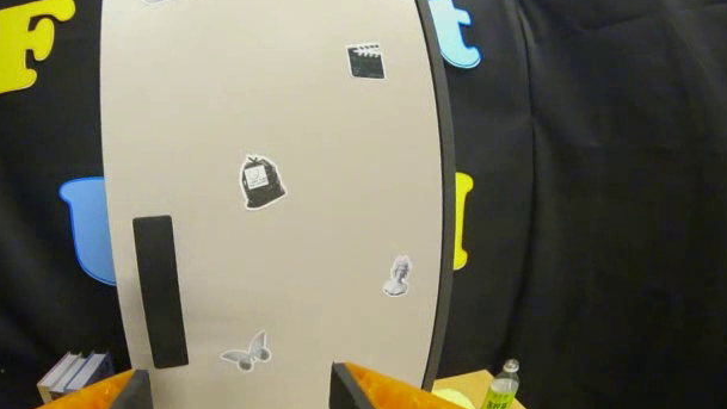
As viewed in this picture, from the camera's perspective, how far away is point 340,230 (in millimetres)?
380

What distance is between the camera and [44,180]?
714 millimetres

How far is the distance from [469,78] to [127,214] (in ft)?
3.461

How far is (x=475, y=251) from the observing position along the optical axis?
1121 millimetres

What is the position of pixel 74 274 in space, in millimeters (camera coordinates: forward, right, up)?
(754, -693, -207)

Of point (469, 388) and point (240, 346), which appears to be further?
point (469, 388)

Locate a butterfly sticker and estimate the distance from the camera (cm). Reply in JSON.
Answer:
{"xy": [252, 353], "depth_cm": 33.3}

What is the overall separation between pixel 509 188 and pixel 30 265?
135.6 cm

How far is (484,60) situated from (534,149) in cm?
34.5

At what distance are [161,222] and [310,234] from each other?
138mm

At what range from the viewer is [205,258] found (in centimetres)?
30.0

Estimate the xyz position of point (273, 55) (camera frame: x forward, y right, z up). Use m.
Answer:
(0.326, -0.073, 0.156)

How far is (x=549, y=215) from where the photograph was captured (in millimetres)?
1125

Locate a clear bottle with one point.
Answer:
[500,392]

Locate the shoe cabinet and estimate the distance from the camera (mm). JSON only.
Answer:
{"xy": [285, 240], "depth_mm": 345}

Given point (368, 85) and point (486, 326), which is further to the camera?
point (486, 326)

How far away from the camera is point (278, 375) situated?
1.161 ft

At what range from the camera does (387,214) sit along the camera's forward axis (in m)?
0.413

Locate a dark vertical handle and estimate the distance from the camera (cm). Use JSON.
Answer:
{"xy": [161, 292], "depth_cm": 27.5}

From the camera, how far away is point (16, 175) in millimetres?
681

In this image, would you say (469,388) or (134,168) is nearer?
(134,168)
